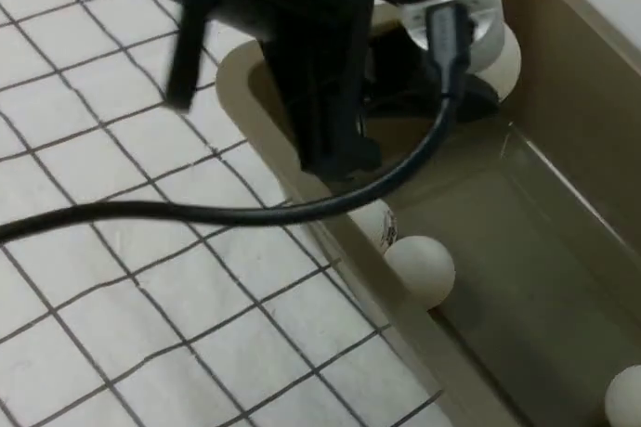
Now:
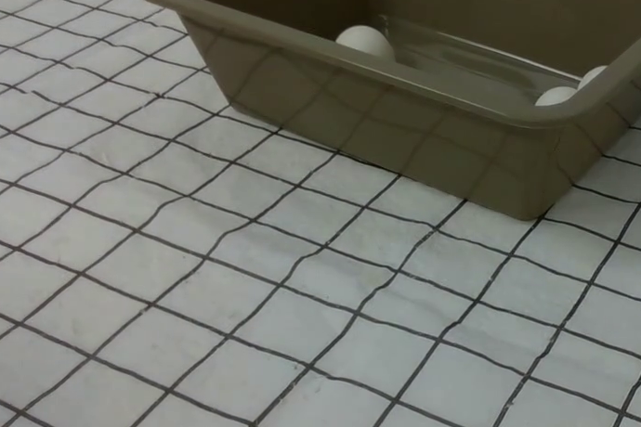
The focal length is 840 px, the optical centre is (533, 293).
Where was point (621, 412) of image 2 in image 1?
out of view
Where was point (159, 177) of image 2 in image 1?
[166, 297]
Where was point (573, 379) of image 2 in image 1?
out of view
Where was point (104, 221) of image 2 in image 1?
[79, 351]
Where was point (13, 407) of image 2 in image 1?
out of view
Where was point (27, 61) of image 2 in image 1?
[88, 35]
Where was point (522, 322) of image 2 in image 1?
out of view
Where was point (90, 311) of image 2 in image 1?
out of view
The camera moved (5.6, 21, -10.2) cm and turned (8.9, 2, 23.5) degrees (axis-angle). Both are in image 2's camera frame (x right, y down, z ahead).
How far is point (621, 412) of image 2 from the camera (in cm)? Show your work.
Same point in image 1: out of view, so can't triangulate
Depth by eye ≈ 38.3 cm
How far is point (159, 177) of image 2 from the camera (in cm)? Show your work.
Same point in image 1: (166, 297)
Lens distortion: small
Without the rotation = (166, 297) rotated by (-8.9, -2, -23.5) degrees = (182, 586)
Disparity in y = 586 − 177 = 409 px
Pixels from centre = 586 − 293 = 293 px
Depth = (focal length × move down − pixels from centre × move ahead) ÷ disparity = (840 × 21 − 293 × (-10.2)) ÷ 409 = (17640 − (-2988.6)) ÷ 409 = 20628.6 ÷ 409 = 50.4 cm
